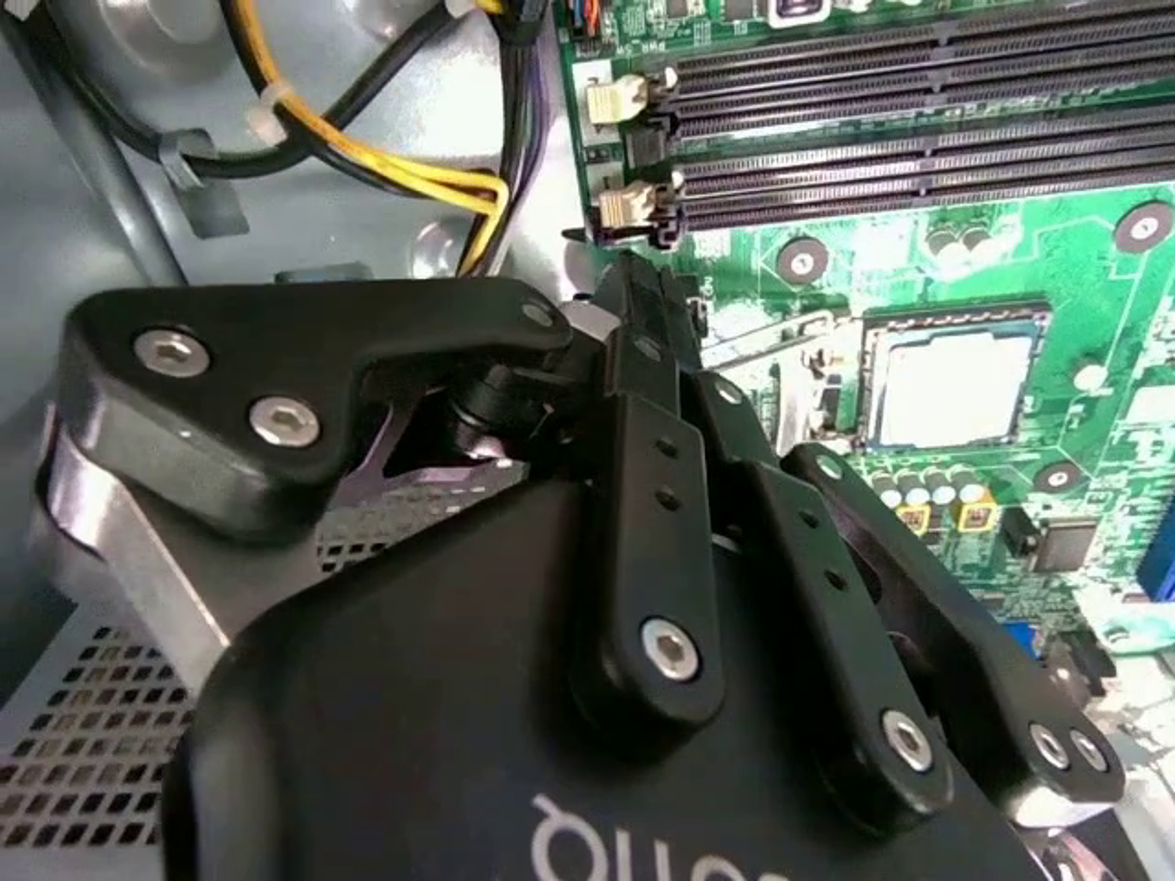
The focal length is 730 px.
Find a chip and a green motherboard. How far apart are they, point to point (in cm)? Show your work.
Chip: at (944, 375), depth: about 18.1 cm
Green motherboard: at (911, 200), depth: about 15.5 cm
Offset across the image: about 4.0 cm
Depth offset = 18.1 - 15.5 = 2.6 cm
Distance = sqrt(offset across the image^2 + depth offset^2) = sqrt(4.0^2 + 2.6^2) = 4.8 cm
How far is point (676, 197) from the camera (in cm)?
15.2
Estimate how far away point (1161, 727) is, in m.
0.233
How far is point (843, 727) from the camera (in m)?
0.072
